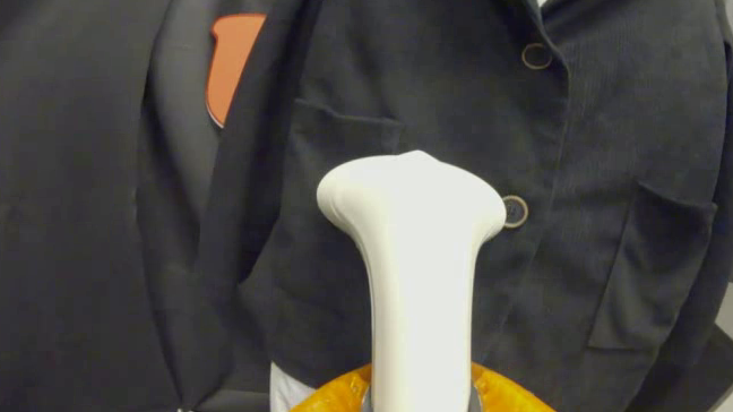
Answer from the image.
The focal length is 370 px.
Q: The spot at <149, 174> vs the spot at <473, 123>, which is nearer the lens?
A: The spot at <473, 123> is closer to the camera.
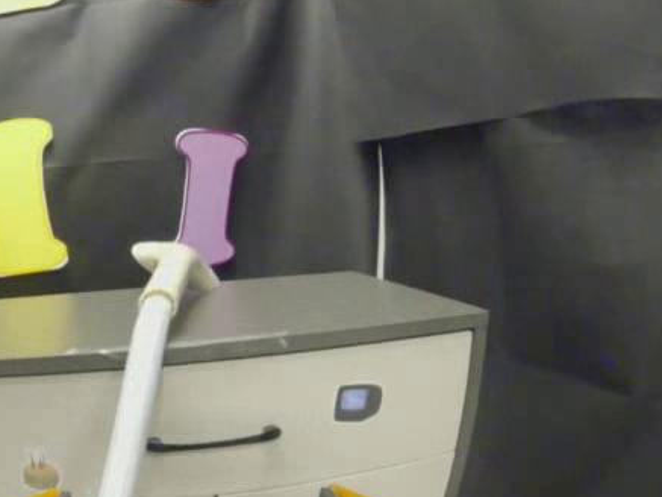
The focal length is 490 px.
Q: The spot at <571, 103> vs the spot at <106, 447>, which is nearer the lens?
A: The spot at <106, 447> is closer to the camera.
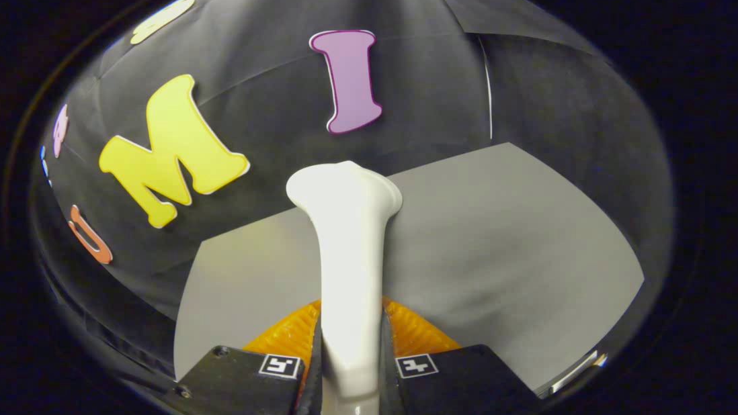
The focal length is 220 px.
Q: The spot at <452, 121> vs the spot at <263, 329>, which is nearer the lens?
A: The spot at <263, 329> is closer to the camera.
